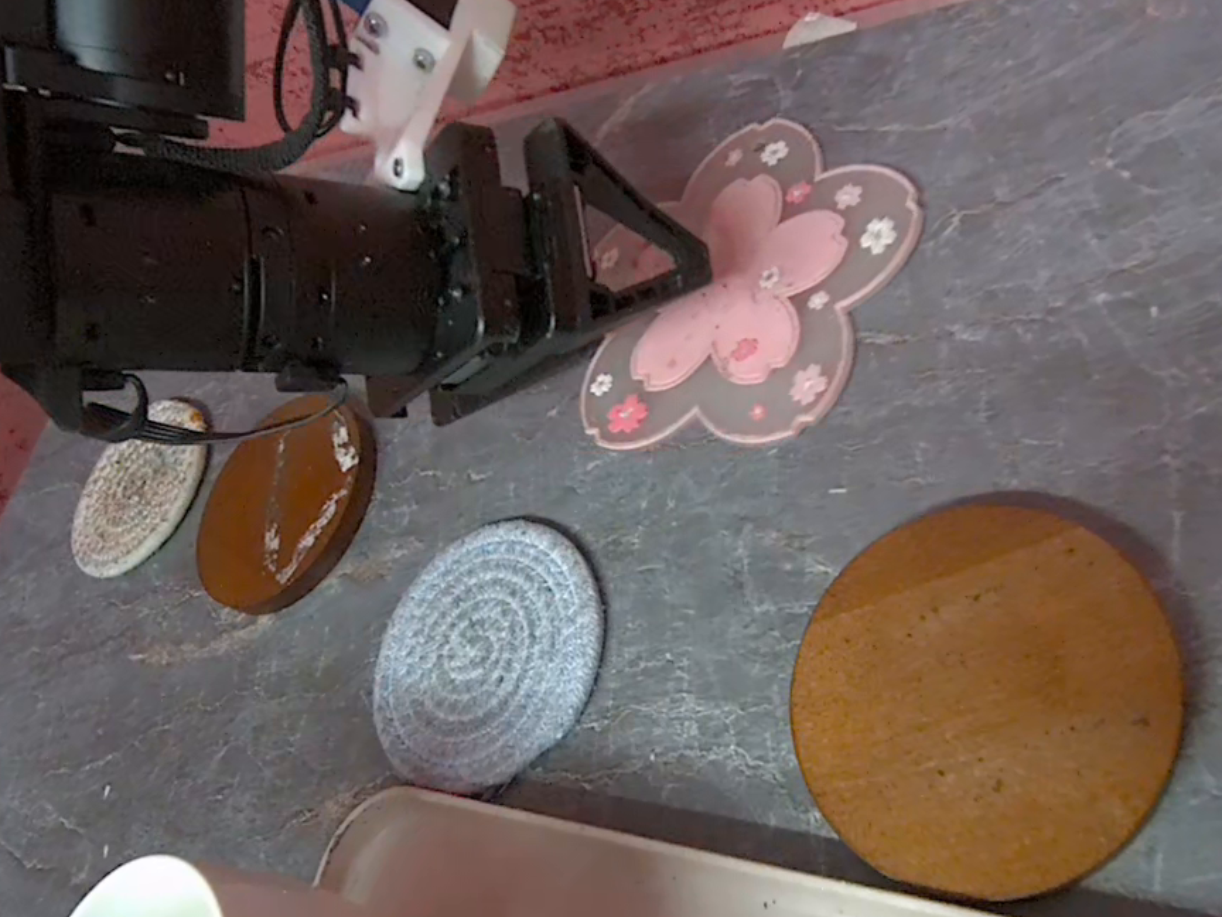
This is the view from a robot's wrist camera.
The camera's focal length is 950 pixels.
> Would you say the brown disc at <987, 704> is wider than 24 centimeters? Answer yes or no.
No.
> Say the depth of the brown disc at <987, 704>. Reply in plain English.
The brown disc at <987, 704> is at a depth of 27.0 centimeters.
